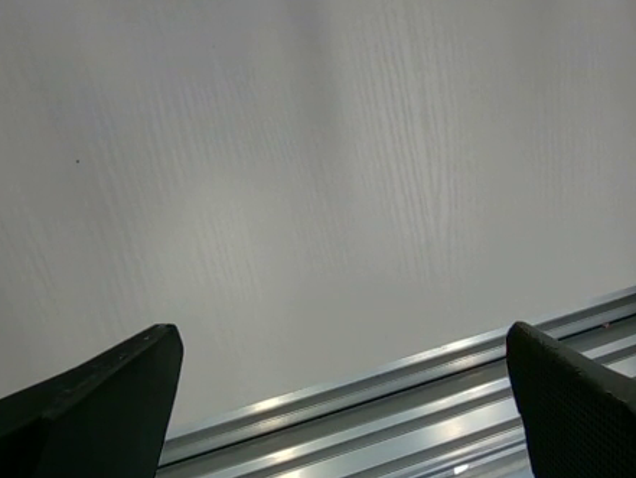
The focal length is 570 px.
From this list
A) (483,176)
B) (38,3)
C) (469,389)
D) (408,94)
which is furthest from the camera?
(469,389)

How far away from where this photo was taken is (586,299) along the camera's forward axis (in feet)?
1.323

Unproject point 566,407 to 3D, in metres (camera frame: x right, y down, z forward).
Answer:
(0.048, 0.033, 0.106)

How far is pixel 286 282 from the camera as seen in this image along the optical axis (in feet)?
1.135

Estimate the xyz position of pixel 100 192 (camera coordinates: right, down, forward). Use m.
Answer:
(-0.117, -0.025, 0.307)

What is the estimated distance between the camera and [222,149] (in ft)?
1.033

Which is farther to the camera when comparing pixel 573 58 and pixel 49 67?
pixel 573 58

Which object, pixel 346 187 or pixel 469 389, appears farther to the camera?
pixel 469 389

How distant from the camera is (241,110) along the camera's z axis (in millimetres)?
311

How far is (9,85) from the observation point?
284 millimetres

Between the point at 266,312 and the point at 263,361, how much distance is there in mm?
34

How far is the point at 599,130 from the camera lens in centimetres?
36.5

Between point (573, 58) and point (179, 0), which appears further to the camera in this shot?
point (573, 58)

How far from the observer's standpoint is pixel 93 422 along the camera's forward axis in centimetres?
9.9

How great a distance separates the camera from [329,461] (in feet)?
1.283

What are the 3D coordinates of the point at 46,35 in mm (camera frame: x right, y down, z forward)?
(-132, -99, 281)

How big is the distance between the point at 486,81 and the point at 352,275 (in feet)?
0.466

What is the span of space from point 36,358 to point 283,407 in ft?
0.504

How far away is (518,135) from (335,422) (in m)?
0.226

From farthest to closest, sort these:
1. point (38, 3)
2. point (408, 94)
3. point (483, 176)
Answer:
1. point (483, 176)
2. point (408, 94)
3. point (38, 3)

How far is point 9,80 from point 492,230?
11.38 inches

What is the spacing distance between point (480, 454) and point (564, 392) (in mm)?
352

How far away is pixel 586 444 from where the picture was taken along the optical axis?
0.097 metres
